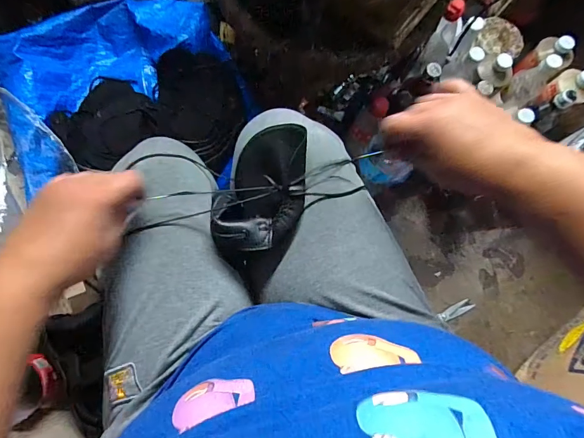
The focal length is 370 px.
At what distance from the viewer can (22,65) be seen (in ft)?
2.32

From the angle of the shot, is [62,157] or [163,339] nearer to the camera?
[163,339]

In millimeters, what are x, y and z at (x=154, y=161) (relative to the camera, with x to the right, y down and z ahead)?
(-142, -58, 375)

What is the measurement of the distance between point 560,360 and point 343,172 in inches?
24.83

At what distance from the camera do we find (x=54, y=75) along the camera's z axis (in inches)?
29.96

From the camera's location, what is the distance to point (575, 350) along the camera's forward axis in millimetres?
705

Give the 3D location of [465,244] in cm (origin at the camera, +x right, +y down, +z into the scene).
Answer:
(37.5, 5.8, 84.4)

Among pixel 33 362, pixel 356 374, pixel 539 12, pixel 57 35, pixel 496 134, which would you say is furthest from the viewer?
pixel 539 12

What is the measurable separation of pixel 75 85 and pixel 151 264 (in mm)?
666

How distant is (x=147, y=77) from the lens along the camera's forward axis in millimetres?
842

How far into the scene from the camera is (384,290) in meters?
0.35

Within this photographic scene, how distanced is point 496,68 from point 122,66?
793 mm

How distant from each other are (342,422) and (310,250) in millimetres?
201

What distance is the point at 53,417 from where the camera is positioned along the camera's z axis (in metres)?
0.56

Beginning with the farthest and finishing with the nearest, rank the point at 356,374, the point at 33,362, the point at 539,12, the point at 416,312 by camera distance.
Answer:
the point at 539,12
the point at 33,362
the point at 416,312
the point at 356,374

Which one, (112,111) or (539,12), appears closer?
(112,111)

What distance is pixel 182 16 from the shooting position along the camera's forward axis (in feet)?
2.59

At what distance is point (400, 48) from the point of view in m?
0.61

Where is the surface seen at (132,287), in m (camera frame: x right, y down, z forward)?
(-0.149, 0.064, 0.333)

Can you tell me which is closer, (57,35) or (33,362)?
(33,362)

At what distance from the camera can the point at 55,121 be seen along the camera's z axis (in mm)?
764

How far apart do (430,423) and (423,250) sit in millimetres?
705

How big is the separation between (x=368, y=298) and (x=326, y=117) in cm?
55.6
